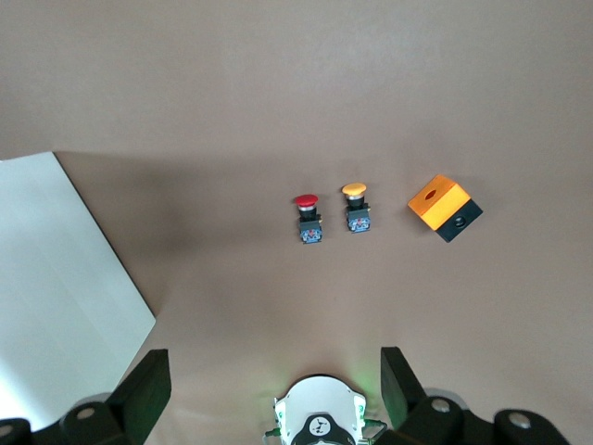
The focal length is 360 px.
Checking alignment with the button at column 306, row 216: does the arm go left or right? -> right
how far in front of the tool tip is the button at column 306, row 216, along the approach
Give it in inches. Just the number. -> 17.2
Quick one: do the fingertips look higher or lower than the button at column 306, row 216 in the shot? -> lower
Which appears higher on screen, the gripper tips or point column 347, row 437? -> the gripper tips
